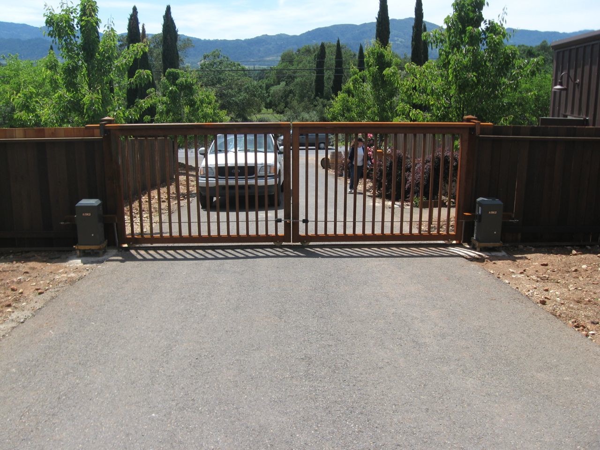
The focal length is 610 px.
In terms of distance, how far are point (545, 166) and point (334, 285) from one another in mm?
4189

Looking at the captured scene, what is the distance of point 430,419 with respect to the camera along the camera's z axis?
4.15 m

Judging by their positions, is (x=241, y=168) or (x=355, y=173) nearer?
(x=355, y=173)

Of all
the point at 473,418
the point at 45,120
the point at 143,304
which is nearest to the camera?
the point at 473,418

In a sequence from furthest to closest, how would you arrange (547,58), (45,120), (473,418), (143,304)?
(547,58) → (45,120) → (143,304) → (473,418)

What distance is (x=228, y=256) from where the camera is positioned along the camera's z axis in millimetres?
8867

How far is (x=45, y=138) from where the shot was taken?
8.98m

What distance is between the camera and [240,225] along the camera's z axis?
11.9 metres

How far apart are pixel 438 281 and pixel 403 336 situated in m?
2.01

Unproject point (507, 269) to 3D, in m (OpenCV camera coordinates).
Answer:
(2.77, 0.60, 8.09)

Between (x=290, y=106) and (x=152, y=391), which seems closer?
(x=152, y=391)

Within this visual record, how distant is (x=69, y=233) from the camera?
9.15 meters

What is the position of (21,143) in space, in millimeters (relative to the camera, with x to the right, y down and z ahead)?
(-4099, -1205, 8961)

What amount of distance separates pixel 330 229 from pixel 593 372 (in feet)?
22.6

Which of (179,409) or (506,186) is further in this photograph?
(506,186)

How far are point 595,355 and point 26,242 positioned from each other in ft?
25.8

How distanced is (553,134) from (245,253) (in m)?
5.02

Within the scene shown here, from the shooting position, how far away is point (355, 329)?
19.2ft

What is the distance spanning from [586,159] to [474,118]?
1.84 meters

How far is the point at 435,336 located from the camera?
18.6 feet

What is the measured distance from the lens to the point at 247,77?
59938 millimetres

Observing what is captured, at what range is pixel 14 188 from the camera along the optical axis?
9070 millimetres

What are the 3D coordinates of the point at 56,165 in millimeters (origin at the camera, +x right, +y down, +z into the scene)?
(-3630, -882, 9047)
